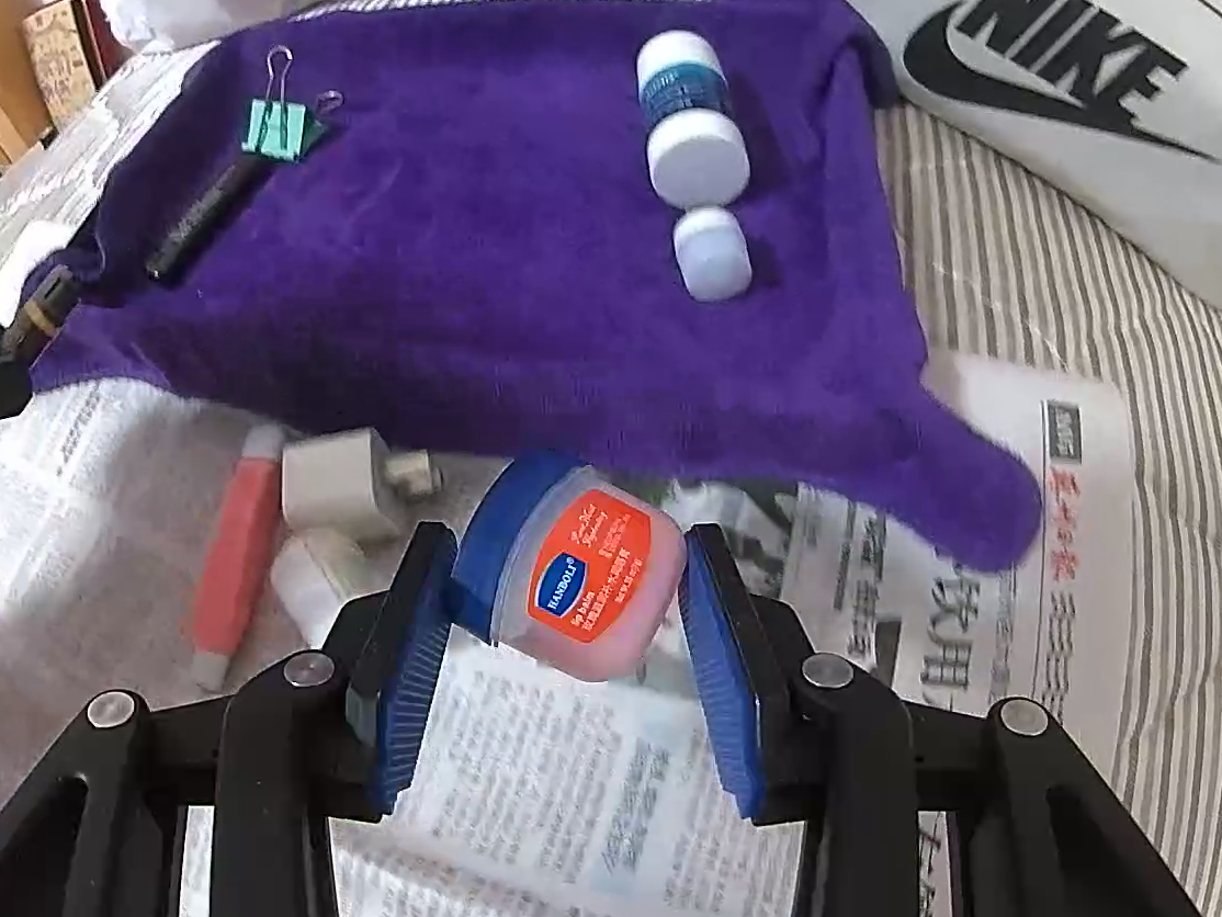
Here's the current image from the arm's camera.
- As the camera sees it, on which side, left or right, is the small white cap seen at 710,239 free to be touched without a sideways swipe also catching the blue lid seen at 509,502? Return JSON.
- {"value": "right"}
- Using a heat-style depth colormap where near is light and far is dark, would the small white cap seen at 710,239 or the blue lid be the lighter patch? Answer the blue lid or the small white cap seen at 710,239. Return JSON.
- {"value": "the blue lid"}
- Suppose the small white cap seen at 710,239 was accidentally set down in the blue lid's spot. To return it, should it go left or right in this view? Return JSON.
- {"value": "right"}
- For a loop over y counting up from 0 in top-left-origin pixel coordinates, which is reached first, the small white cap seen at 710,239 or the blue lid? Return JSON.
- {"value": "the small white cap"}
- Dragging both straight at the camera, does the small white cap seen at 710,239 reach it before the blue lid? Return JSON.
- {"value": "no"}
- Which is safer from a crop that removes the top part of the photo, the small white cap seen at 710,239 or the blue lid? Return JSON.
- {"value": "the blue lid"}
